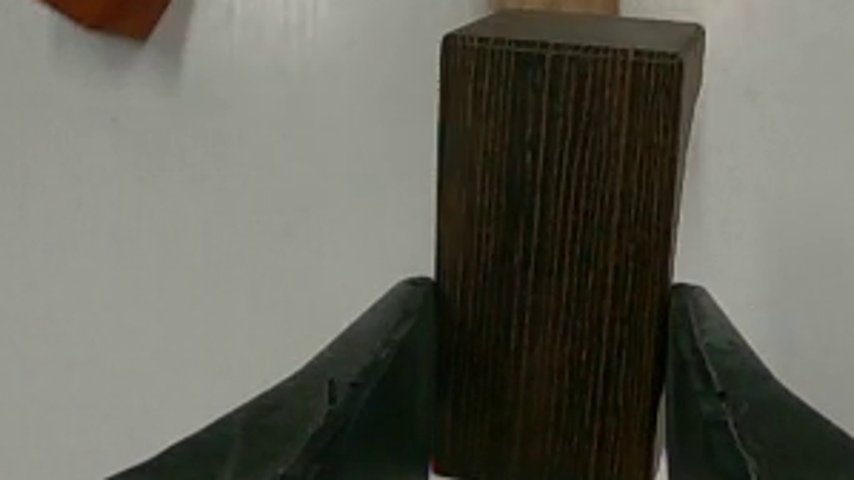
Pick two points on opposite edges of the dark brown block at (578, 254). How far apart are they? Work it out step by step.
Real size ≈ 2.9 cm
Endpoints: (439, 239), (671, 265)
Size in the image = √((671 - 439)² + (265 - 239)²) = 233 px
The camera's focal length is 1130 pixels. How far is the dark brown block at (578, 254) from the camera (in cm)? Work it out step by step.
Depth = focal length · real size / size in the image = 1130 · 2.9 / 233 = 14.1 cm
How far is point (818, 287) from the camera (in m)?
0.373
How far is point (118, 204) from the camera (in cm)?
37.0
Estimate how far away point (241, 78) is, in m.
0.370
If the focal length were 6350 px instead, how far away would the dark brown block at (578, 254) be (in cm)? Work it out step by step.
Depth = focal length · real size / size in the image = 6350 · 2.9 / 233 = 79.0 cm
